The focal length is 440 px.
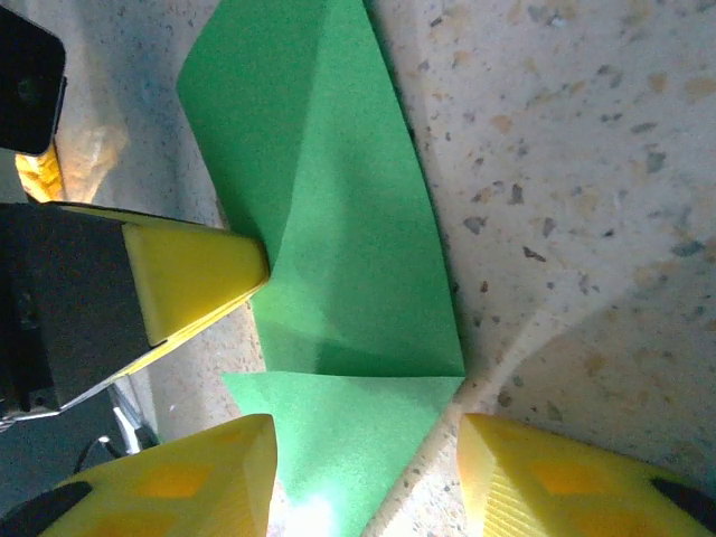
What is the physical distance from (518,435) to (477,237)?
0.118ft

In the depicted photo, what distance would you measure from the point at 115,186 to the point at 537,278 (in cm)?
27.6

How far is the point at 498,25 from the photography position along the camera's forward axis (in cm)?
6.5

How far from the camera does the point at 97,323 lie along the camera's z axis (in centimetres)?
12.1

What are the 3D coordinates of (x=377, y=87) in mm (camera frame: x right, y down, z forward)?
(3, -36, 85)

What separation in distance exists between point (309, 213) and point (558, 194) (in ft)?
0.21

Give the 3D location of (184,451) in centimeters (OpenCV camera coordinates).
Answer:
(-3.0, 3.0, 7.3)

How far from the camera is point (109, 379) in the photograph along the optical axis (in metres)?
0.13

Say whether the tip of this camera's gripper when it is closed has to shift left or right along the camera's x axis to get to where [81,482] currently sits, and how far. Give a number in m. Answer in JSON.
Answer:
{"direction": "left", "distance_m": 0.043}

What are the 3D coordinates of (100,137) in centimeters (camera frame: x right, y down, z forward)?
(-16.1, -8.4, 26.9)

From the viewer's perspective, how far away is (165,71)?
6.42 inches

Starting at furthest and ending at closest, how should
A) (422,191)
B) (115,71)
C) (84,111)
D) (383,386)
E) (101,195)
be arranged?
(101,195) → (84,111) → (115,71) → (383,386) → (422,191)

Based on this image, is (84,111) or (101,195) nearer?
(84,111)

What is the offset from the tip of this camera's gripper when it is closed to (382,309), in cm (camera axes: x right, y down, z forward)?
(0.4, -2.6, 0.9)

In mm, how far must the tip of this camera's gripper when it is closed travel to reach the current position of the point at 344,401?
31

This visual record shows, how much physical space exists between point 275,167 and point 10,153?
0.11 meters

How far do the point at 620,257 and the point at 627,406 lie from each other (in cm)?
2.4

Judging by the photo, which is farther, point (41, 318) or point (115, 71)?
point (115, 71)

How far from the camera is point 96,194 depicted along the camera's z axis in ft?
1.06

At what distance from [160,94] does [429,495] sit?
0.17 metres

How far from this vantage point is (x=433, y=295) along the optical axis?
9.0 cm

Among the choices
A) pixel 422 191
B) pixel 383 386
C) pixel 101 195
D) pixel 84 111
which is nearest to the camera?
pixel 422 191

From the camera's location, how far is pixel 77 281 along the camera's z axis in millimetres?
120

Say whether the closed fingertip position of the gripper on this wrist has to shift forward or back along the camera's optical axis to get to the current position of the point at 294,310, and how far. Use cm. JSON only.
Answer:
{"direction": "forward", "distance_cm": 3.9}

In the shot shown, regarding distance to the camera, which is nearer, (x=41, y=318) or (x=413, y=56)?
(x=413, y=56)

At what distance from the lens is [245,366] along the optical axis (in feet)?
0.62

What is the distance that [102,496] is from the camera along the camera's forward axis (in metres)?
0.06
